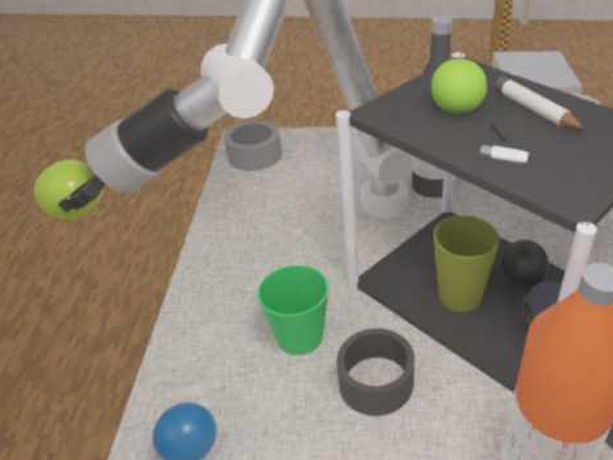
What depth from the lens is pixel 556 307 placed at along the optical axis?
1.479ft

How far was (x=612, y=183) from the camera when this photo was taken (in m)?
0.538

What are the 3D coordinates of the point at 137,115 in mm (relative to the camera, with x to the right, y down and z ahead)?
(-186, -129, 697)

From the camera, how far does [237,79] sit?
64.4 centimetres

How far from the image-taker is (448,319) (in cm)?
77.9

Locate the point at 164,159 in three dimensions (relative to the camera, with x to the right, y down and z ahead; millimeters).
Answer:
(-159, -81, 709)

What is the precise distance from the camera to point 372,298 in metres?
0.838

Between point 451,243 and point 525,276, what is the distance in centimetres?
11.1

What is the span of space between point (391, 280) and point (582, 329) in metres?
0.434

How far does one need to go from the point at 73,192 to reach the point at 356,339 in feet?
1.206

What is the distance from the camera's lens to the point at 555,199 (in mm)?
528

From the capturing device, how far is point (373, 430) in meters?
0.681

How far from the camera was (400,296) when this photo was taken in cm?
82.0

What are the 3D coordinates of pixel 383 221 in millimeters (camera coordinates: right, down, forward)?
(129, -14, 968)

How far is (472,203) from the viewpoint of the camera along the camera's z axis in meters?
0.983
